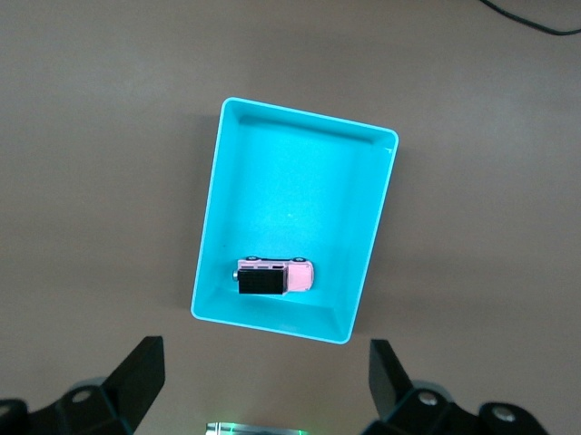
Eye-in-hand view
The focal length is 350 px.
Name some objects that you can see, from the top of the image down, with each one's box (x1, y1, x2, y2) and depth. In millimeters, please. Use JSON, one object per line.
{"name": "blue plastic tray", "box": [192, 98, 398, 343], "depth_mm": 550}
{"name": "pink toy car", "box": [232, 256, 314, 295], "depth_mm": 519}

